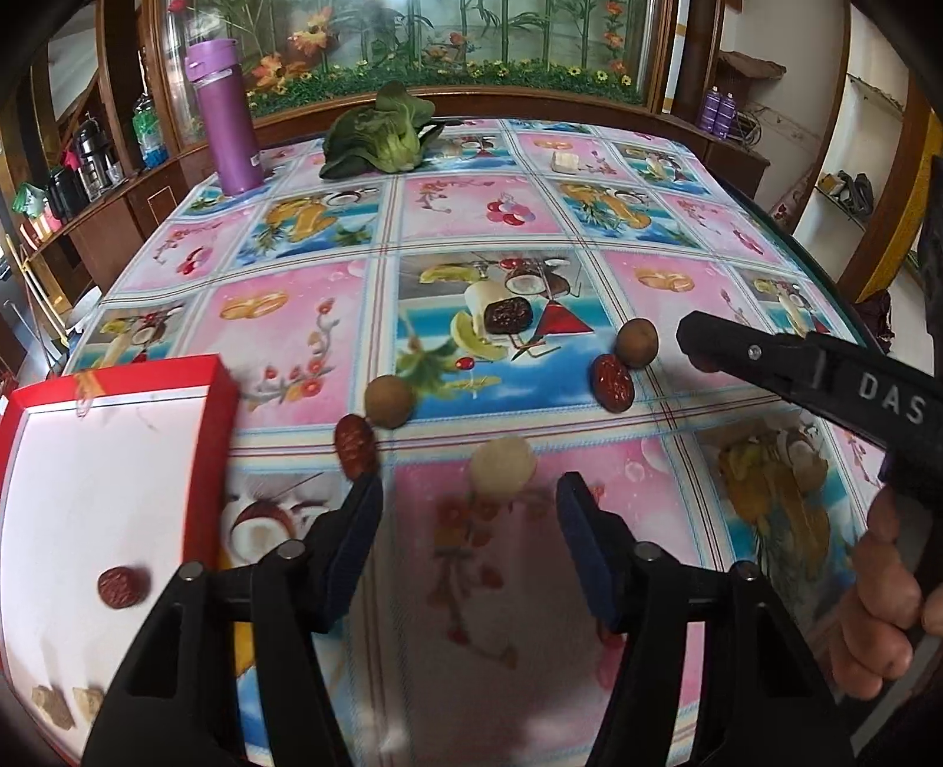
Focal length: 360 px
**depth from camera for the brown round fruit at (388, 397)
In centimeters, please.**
14.6 centimeters

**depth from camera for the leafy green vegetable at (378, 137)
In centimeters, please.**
29.1 centimeters

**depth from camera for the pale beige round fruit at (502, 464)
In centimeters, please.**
14.2 centimeters

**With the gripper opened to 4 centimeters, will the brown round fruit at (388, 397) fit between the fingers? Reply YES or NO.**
YES

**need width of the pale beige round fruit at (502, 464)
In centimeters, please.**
2.7 centimeters

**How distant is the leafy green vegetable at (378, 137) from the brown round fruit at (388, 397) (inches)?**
11.7 inches

